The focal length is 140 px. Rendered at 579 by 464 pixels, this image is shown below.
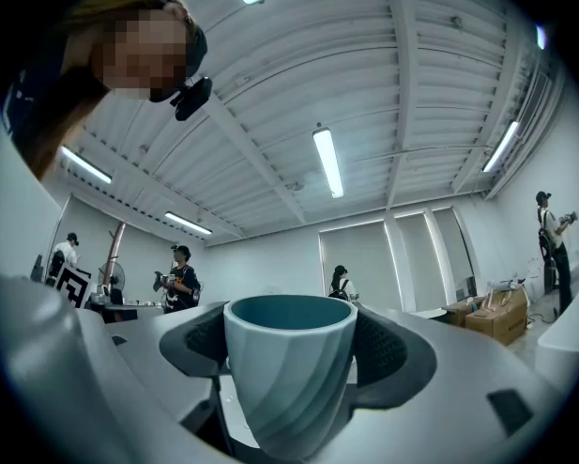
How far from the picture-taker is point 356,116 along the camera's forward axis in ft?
4.664

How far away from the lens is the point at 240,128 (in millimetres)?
1530

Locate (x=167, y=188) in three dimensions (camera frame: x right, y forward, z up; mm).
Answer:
(-2563, 2365, 918)

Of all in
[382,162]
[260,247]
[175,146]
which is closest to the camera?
[175,146]

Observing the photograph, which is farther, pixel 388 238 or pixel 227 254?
pixel 227 254

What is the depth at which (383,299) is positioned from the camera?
260.3cm

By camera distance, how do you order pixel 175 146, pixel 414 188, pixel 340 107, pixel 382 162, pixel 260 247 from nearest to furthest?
1. pixel 340 107
2. pixel 175 146
3. pixel 382 162
4. pixel 414 188
5. pixel 260 247

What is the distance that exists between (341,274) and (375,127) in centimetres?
230.5

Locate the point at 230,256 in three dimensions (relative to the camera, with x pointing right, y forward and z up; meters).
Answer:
(-2.037, 4.635, -0.859)

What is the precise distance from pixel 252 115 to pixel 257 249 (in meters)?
3.523

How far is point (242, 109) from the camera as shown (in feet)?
4.408

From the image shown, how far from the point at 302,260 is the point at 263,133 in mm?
2926

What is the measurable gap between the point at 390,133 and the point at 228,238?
5.038 m

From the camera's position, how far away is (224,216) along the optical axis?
3.622 m

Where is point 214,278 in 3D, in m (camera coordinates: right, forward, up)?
(-2.691, 4.604, -1.669)

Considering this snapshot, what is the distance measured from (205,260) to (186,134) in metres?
4.805

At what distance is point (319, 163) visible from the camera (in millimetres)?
2180

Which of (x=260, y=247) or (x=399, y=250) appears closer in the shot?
(x=399, y=250)

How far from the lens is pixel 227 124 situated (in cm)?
134.3

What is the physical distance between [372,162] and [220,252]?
17.153 ft

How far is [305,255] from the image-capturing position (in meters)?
3.632

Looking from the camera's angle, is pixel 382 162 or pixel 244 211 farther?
pixel 244 211

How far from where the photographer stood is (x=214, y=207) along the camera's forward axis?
3.185 meters
